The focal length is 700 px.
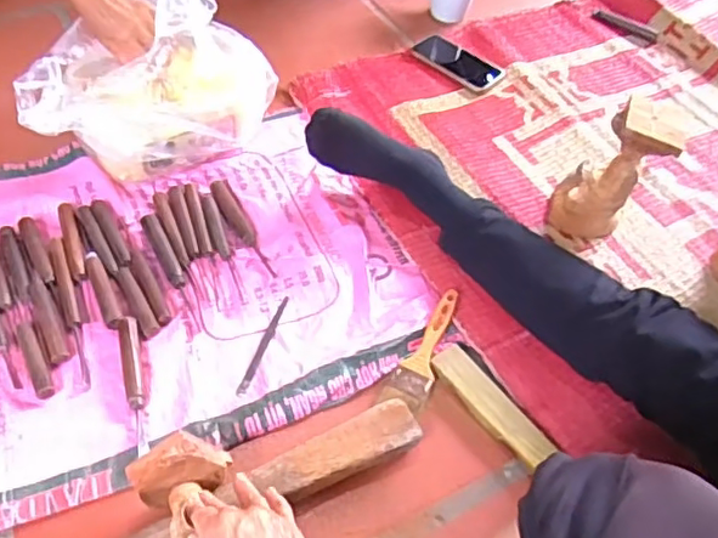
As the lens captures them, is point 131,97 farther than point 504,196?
No

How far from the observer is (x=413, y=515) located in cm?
69.2

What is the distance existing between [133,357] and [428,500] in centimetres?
34.6

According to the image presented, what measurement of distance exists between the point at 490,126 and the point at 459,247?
0.287 meters

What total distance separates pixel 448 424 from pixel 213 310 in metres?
0.295

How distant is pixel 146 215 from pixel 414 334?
0.373 metres

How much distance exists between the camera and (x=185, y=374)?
2.461ft

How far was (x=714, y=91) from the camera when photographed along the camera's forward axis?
3.779 ft

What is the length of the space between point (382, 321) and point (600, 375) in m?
0.243

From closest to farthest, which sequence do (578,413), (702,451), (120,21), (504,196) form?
(702,451), (578,413), (120,21), (504,196)

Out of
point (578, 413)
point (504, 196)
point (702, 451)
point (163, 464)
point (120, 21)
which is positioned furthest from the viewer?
point (504, 196)

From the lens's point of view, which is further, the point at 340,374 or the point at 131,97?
the point at 131,97

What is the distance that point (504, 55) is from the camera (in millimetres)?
1189

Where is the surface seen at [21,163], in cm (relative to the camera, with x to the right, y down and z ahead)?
(-46.4, -14.5, 92.9)

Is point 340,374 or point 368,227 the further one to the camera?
point 368,227

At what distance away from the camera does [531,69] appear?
1170 mm

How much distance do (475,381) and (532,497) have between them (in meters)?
0.255

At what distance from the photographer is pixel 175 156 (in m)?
0.910

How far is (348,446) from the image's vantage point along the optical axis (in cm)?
68.7

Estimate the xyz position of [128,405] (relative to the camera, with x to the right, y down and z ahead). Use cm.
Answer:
(-24.3, 14.3, 71.8)

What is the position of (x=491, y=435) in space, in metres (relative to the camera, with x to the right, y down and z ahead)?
(0.136, 0.174, 0.740)

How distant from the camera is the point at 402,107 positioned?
3.454ft

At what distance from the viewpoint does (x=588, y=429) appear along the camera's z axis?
2.496 feet
